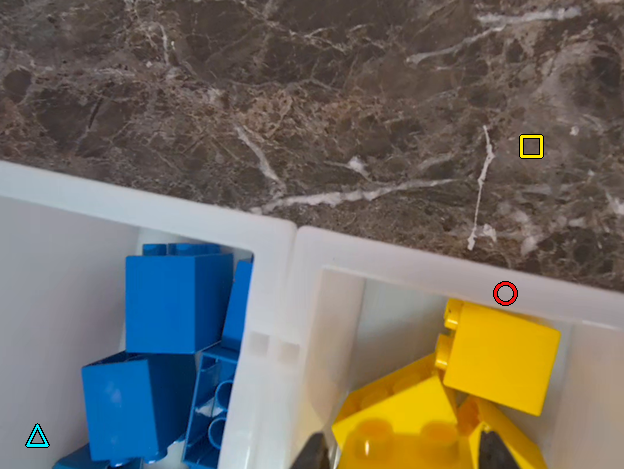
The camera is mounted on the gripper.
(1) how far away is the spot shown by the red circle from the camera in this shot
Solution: 9.9 cm
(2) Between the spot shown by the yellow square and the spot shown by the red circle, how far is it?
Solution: 9.8 cm
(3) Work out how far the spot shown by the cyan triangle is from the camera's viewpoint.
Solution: 19.8 cm
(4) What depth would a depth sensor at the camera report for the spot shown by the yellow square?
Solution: 16.5 cm
